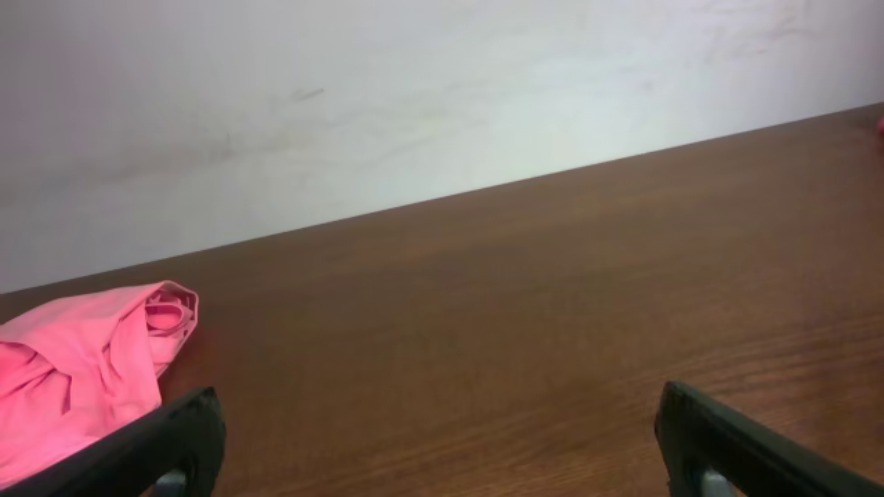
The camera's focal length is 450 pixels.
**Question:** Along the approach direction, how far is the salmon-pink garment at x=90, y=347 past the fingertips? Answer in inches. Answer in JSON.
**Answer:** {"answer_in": 8.4}

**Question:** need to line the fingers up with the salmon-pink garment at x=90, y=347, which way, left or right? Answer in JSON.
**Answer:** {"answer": "left"}

